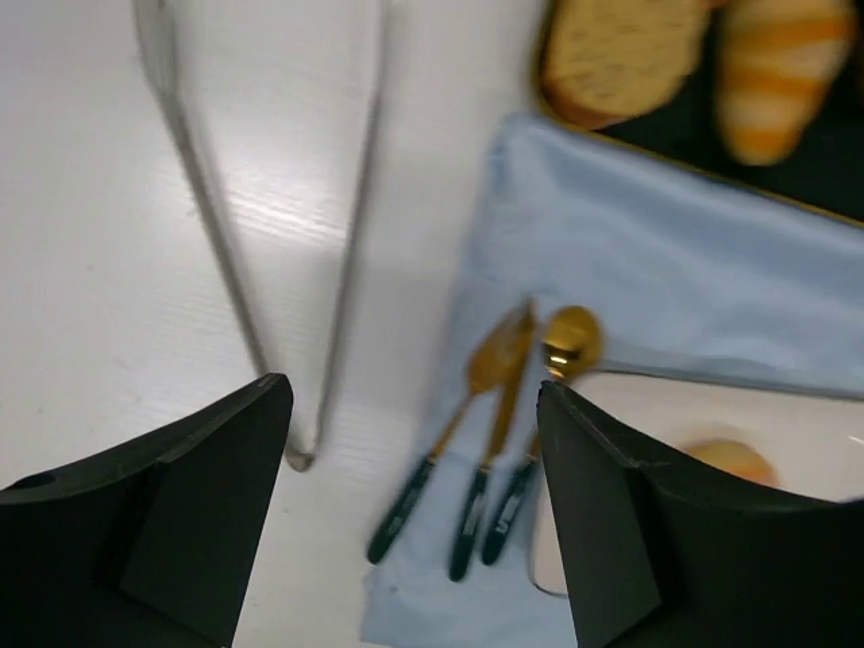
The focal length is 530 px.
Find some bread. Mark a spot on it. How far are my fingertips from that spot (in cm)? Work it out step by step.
Where the fingertips would meet: pixel (410, 388), depth ≈ 14.9 cm
Bread: pixel (618, 54), depth ≈ 26.8 cm
Ahead = object depth − fingertip depth = 26.8 − 14.9 = 11.9 cm
Right of the fingertips ≈ 10.1 cm
Down from the fingertips ≈ -15.7 cm
Straight-line distance = √(ahead² + right² + down²) = √(11.9² + 10.1² + (-15.7)²) = 22.1 cm
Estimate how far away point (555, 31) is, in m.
0.268
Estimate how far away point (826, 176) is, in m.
0.324
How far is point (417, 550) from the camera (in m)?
0.349
